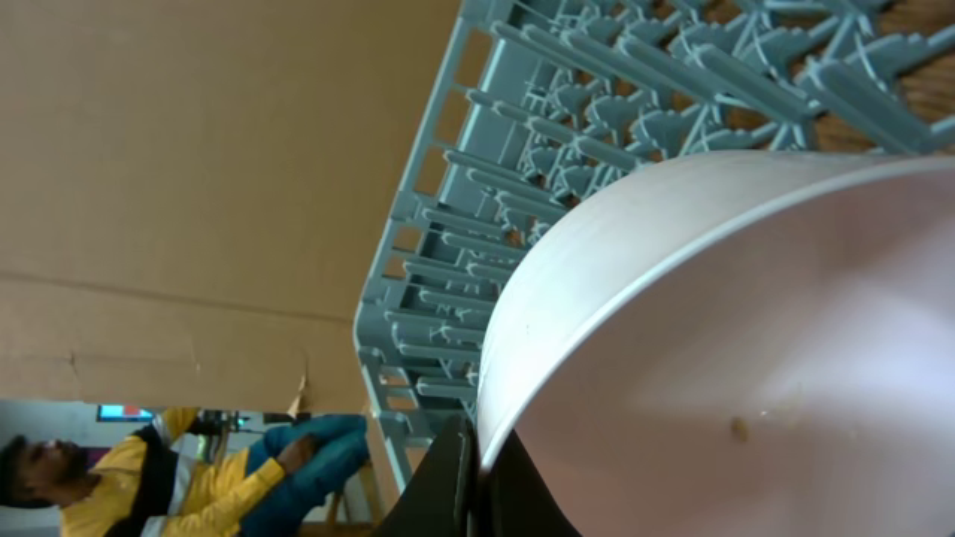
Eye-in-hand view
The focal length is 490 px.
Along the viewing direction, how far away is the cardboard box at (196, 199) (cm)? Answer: 48.0
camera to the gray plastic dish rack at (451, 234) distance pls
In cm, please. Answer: 48.7
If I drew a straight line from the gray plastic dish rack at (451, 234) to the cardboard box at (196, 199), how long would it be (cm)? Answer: 25.6
